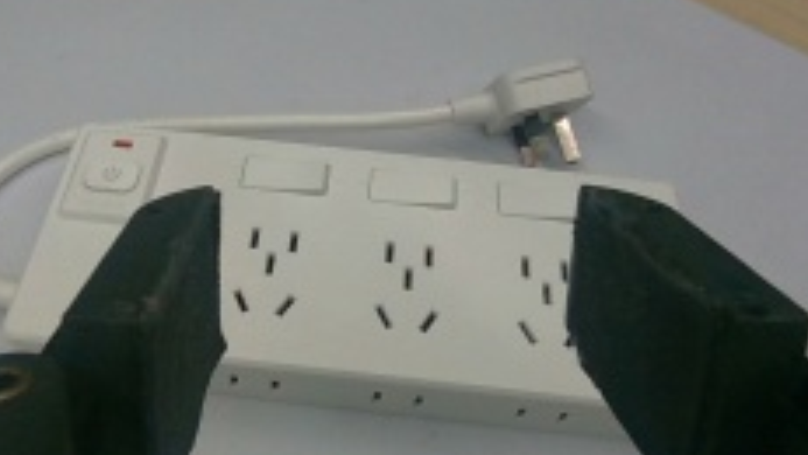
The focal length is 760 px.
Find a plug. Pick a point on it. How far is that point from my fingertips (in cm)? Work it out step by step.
Where the fingertips would meet: at (387, 257), depth ≈ 11.2 cm
Plug: at (526, 103), depth ≈ 27.9 cm
Forward = object depth − fingertip depth = 27.9 − 11.2 = 16.7 cm
Right of the fingertips ≈ 6.5 cm
Down from the fingertips ≈ -4.4 cm
Straight-line distance = √(forward² + right² + down²) = √(16.7² + 6.5² + (-4.4)²) = 18.5 cm
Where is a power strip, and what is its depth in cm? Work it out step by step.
Position in the image: (393, 253)
Edge pixels: (323, 405), (351, 151)
Span in pixels = √((351 − 323)² + (405 − 151)²) = 256 px
Actual span ≈ 8.8 cm
Distance = focal length × actual span / span in pixels = 760 × 8.8 / 256 = 26.1 cm
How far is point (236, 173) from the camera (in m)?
0.264
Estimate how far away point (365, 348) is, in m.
0.226
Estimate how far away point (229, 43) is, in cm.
33.9
